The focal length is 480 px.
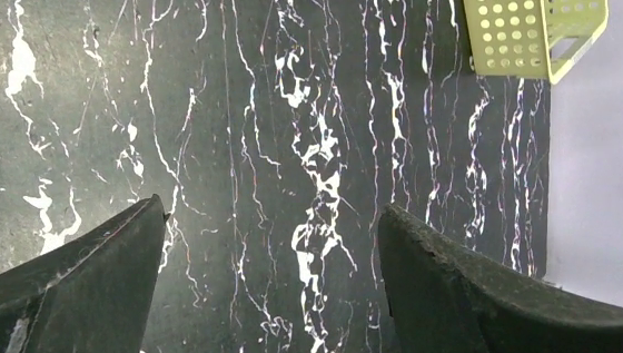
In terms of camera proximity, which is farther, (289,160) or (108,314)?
(289,160)

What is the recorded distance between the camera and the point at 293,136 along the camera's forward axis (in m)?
0.37

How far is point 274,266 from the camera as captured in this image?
36.7 centimetres

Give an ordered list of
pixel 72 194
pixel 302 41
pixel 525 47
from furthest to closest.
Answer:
pixel 525 47
pixel 302 41
pixel 72 194

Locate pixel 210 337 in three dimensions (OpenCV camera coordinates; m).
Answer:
(-0.069, 0.110, 0.331)

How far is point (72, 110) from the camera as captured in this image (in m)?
0.24

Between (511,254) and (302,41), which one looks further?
(511,254)

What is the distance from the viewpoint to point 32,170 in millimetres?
235

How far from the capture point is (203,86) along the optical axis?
302mm

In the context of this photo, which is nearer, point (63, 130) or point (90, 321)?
point (90, 321)

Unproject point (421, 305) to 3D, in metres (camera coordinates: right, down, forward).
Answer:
(0.022, 0.026, 0.103)

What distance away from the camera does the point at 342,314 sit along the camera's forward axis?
434 millimetres

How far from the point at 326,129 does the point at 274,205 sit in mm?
78

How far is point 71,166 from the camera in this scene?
0.25 metres

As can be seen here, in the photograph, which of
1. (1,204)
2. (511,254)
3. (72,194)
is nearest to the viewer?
(1,204)

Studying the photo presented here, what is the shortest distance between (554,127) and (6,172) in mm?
758

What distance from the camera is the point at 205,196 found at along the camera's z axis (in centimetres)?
31.4

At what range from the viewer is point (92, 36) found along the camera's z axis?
248 millimetres

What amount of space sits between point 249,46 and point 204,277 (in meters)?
0.16

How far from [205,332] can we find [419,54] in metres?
0.32

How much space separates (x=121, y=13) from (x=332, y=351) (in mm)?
321

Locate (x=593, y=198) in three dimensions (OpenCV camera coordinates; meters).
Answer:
(0.428, 0.032, 0.766)

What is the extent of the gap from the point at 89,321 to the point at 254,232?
258 millimetres
